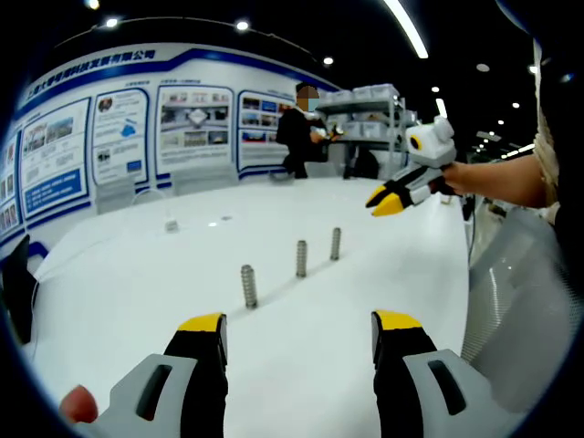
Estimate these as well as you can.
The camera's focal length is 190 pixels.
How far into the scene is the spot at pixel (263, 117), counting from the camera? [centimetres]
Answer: 232
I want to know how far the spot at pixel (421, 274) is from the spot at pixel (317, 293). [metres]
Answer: 0.19
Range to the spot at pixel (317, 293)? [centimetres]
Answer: 25
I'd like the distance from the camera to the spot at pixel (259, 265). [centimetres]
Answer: 32
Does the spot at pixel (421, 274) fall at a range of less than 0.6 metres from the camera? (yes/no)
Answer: Yes.
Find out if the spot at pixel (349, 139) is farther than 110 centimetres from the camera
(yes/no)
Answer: Yes.
